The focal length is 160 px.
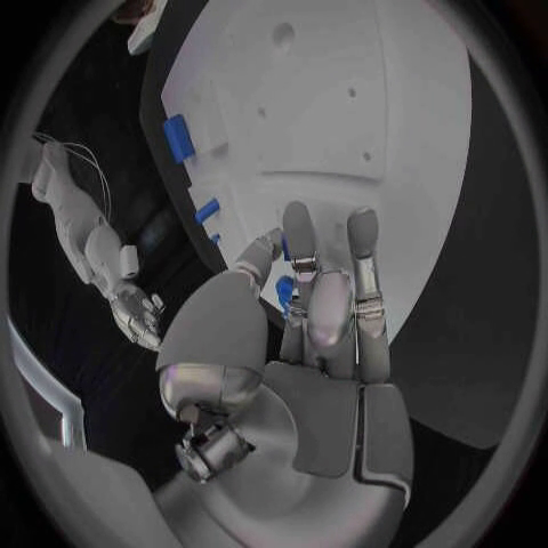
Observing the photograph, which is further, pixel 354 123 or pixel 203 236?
pixel 203 236

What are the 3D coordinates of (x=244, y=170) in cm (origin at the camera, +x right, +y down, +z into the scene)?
(-3.6, -9.2, 15.8)

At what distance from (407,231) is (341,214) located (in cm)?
5.1

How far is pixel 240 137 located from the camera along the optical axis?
0.134 metres

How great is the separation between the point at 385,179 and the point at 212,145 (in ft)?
0.535

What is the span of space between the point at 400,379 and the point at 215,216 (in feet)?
1.238

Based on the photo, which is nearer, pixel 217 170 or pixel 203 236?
pixel 217 170

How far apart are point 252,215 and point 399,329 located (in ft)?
0.681

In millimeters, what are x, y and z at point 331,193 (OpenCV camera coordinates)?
(42, -49, 110)

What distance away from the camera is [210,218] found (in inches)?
10.43

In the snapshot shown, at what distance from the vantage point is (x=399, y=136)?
0.061m

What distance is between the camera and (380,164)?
7.1 cm

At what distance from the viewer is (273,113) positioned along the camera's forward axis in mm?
95

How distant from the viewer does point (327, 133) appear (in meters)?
0.081

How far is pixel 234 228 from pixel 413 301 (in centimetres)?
23.5

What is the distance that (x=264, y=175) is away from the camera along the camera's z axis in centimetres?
14.6

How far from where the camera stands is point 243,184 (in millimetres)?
173

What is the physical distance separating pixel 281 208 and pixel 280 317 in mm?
258

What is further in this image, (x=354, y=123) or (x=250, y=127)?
(x=250, y=127)

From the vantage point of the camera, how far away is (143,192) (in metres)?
0.676

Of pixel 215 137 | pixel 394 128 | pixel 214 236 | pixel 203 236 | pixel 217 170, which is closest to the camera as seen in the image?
pixel 394 128

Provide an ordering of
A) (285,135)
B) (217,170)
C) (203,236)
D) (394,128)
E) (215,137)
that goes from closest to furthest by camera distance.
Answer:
(394,128) → (285,135) → (215,137) → (217,170) → (203,236)

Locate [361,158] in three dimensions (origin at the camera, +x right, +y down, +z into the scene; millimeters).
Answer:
(51, -56, 77)
